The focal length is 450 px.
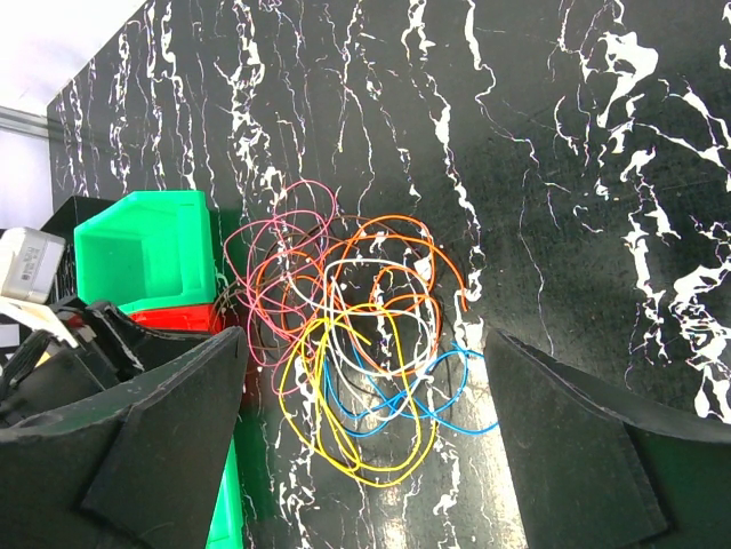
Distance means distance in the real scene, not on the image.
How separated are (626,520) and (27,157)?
3.237 ft

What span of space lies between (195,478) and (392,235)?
28.0 cm

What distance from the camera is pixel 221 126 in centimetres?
49.7

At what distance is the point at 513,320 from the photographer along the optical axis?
0.307 m

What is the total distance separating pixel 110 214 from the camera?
479 mm

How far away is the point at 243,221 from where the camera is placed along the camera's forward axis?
18.55 inches

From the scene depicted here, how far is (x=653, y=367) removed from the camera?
0.851 feet

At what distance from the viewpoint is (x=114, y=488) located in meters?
0.072

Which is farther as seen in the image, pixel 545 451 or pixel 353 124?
pixel 353 124

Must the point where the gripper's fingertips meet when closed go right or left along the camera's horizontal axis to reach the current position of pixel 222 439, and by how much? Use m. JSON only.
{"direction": "left", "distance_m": 0.039}

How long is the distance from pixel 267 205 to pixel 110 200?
279 mm

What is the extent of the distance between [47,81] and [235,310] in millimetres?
582

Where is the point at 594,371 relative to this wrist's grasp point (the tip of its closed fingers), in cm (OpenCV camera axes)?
(14.2, 3.8, 12.8)

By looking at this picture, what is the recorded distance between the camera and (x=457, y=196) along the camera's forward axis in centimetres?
33.2

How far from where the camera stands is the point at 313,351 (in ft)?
1.347

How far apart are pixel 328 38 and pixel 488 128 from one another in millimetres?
189

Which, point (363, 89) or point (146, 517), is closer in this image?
point (146, 517)

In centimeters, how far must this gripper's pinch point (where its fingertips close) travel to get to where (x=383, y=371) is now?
22.3

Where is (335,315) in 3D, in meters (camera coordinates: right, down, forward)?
(-0.031, 0.031, 0.395)

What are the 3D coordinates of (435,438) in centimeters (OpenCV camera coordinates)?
(5.0, 12.1, 33.9)

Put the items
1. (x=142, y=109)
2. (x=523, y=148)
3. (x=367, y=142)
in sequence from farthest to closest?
(x=142, y=109) → (x=367, y=142) → (x=523, y=148)

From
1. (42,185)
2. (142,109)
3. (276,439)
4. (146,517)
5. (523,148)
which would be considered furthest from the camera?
(42,185)

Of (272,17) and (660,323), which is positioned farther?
(272,17)

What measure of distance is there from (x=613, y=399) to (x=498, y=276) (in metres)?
0.235

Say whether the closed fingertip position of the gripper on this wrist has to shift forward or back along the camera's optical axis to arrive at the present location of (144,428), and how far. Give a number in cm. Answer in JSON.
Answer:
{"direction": "back", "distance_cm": 6.8}

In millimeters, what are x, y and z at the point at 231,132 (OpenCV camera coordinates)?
(-151, -161, 486)

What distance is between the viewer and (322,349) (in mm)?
398
